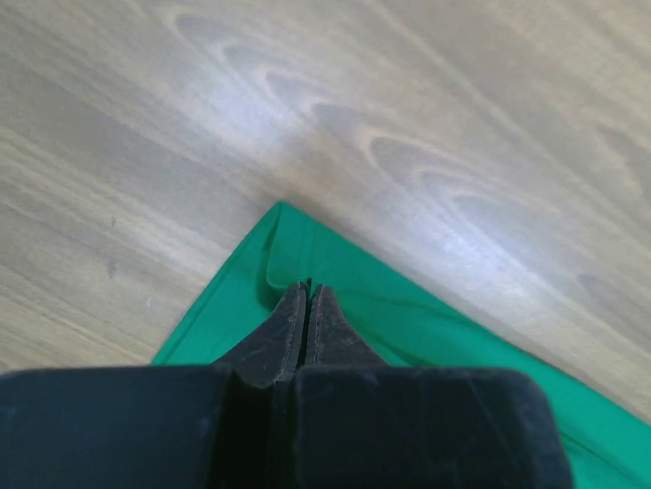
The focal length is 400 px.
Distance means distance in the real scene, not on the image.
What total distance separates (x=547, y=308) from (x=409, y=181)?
0.390 ft

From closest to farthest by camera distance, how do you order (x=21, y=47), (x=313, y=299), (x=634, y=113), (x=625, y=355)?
(x=313, y=299), (x=21, y=47), (x=634, y=113), (x=625, y=355)

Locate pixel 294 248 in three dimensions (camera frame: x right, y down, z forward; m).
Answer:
(-0.019, -0.001, 0.219)

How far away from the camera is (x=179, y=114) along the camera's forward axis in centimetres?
20.1

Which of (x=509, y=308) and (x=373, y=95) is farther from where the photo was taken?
(x=509, y=308)

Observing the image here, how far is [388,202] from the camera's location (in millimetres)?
220

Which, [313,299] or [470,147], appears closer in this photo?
[313,299]

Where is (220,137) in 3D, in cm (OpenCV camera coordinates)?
(-5.6, -5.8, 20.5)

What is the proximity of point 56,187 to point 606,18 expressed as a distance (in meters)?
0.302

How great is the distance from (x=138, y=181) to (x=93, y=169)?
0.023 meters

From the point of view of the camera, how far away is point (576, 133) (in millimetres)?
221

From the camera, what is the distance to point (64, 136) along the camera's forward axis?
0.651 ft

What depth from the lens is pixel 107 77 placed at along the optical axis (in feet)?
0.638

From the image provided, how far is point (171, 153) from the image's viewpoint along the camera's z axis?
0.205m

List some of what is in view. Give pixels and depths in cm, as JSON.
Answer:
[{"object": "cloth", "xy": [407, 306], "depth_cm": 23.3}]

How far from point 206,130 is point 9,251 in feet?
0.403

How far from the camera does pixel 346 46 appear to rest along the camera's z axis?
201mm

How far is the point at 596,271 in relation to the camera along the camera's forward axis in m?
0.240
